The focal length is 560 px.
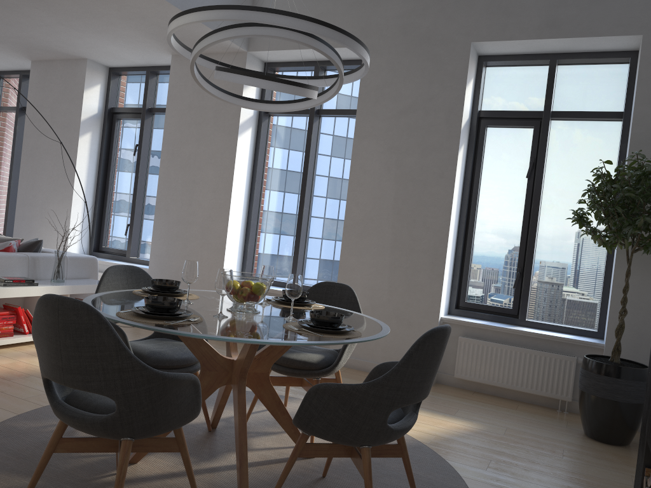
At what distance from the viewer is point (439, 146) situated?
16.3ft

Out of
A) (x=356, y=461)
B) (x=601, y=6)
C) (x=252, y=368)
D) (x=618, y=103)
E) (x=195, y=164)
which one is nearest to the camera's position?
(x=356, y=461)

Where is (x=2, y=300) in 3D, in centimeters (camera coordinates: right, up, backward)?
(-277, -48, -483)

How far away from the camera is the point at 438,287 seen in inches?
193

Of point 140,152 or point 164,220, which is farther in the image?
point 140,152

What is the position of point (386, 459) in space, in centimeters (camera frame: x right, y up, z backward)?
(34, -119, -312)

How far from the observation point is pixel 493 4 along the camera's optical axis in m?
4.80

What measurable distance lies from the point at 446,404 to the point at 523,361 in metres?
0.79

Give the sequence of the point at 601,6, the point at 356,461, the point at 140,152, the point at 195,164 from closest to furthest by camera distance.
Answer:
1. the point at 356,461
2. the point at 601,6
3. the point at 195,164
4. the point at 140,152

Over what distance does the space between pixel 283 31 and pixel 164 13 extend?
10.00ft

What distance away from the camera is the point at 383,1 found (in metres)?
5.22

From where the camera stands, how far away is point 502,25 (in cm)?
476

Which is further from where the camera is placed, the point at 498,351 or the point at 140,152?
the point at 140,152

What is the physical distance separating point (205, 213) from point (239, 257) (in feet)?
1.96

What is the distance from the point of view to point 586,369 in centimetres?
393

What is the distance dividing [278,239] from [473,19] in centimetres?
291

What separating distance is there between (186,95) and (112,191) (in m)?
1.85

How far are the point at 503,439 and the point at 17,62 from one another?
7369mm

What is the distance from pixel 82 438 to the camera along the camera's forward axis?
2204 millimetres

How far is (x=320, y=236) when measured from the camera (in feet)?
19.5

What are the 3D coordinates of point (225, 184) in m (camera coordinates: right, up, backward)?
(-1.05, 0.62, -5.90)

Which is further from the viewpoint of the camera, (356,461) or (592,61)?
(592,61)

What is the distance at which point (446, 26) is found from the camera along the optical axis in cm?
497
